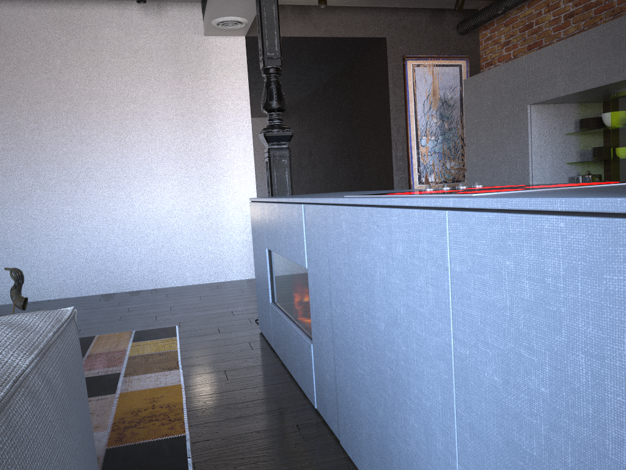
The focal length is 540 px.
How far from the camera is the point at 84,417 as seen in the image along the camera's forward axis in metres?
1.03

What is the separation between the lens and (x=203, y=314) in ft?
13.2

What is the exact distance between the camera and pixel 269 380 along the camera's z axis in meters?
2.52

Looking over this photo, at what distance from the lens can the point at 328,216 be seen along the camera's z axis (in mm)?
1728

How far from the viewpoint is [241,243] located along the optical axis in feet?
18.1

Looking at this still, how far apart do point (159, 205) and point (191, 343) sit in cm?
235

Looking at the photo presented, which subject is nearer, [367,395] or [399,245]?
[399,245]

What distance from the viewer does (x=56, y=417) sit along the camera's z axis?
840mm

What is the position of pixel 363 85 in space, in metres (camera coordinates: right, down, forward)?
(0.61, -1.83, 6.51)

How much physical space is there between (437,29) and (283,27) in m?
1.71

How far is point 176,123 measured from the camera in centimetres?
526

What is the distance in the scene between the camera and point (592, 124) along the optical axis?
4196 mm

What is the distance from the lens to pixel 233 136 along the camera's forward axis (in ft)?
17.7

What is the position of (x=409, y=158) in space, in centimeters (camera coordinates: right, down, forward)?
(105, -87, 586)

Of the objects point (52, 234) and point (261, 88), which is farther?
point (261, 88)

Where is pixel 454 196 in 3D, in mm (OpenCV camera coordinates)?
(270, -79, 1032)

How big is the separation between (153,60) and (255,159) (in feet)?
20.3

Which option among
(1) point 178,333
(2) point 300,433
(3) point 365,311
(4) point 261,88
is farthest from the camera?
(4) point 261,88

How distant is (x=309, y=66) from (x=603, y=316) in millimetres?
6638

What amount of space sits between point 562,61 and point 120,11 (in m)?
3.86

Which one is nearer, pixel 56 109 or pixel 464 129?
pixel 56 109

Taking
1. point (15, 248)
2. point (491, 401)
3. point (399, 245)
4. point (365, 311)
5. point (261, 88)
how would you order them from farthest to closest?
point (261, 88)
point (15, 248)
point (365, 311)
point (399, 245)
point (491, 401)

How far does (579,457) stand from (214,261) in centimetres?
492
